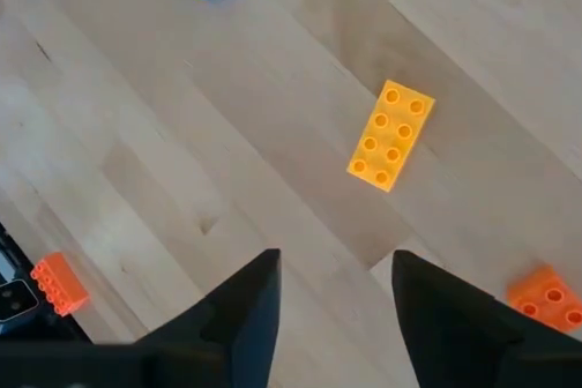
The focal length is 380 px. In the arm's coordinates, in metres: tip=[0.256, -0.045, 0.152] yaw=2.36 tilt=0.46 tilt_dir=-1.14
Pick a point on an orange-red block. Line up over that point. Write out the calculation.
Orange-red block: pixel (541, 296)
Spot straight below the gripper: (420, 182)
Offset right in the image ≈ 0.078 m
Offset up in the image ≈ -0.064 m
Image right, in the arm's axes = (cos(yaw), sin(yaw)) = (cos(2.36), sin(2.36)) = (-0.710, 0.704)
Image up, in the arm's axes = (-sin(yaw), cos(yaw)) = (-0.704, -0.710)
Move = offset right * image right + offset up * image up = 0.078 * (-0.710, 0.704) + (-0.064) * (-0.704, -0.710) = (-0.010, 0.100) m
Goal = tip + move = (0.256, -0.045) + (-0.010, 0.100) = (0.246, 0.055) m
Length of the move = sqrt((-0.010)^2 + 0.100^2) = 0.100 m
Already lined up (within 0.02 m)? 0.100 >= 0.02, so no
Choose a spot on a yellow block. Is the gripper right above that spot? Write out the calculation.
Yellow block: pixel (402, 110)
Spot straight below the gripper: (420, 182)
Offset right in the image ≈ -0.012 m
Offset up in the image ≈ 0.047 m
Image right, in the arm's axes = (cos(yaw), sin(yaw)) = (cos(2.36), sin(2.36)) = (-0.710, 0.704)
Image up, in the arm's axes = (-sin(yaw), cos(yaw)) = (-0.704, -0.710)
Move = offset right * image right + offset up * image up = -0.012 * (-0.710, 0.704) + 0.047 * (-0.704, -0.710) = (-0.025, -0.042) m
Goal = tip + move = (0.256, -0.045) + (-0.025, -0.042) = (0.231, -0.087) m
Length of the move = sqrt((-0.025)^2 + (-0.042)^2) = 0.049 m
Lined up (within 0.02 m)? 0.049 >= 0.02, so no
